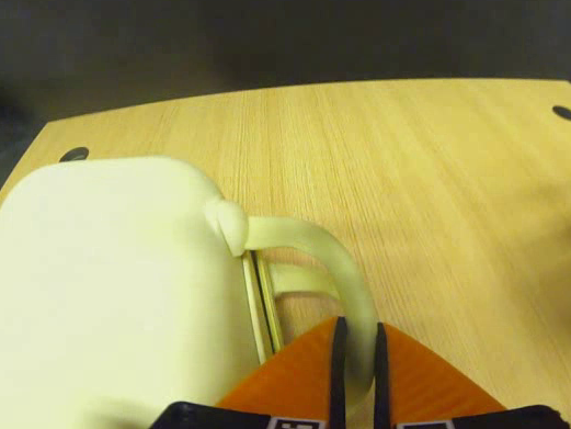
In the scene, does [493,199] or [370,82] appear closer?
[493,199]

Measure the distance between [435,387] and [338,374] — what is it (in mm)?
32

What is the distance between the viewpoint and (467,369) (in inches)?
9.66

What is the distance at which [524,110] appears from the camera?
47.0cm

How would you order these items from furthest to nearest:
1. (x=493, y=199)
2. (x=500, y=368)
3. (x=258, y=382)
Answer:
1. (x=493, y=199)
2. (x=500, y=368)
3. (x=258, y=382)

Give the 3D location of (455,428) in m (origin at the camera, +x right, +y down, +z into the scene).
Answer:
(0.037, 0.063, 0.065)

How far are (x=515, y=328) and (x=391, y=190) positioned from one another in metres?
0.224

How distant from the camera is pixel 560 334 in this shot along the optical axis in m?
0.243

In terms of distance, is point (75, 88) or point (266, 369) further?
point (75, 88)

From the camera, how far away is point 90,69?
1.498ft

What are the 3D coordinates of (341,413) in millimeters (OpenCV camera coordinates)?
(12, 65, 85)

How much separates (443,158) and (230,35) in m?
0.364

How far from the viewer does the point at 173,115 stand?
526 mm

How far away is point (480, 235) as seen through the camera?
13.21 inches

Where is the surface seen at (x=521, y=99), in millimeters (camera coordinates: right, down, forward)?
(416, -230, 491)

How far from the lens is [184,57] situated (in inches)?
18.53

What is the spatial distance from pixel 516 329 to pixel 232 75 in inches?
21.25

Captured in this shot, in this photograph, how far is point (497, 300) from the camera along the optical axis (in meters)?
0.284

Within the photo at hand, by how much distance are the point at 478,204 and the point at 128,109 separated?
1.874ft

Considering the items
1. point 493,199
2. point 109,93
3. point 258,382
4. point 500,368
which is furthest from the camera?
point 109,93

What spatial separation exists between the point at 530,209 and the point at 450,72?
1.092ft

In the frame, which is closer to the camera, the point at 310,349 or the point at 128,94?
the point at 310,349

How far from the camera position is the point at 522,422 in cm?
5.9
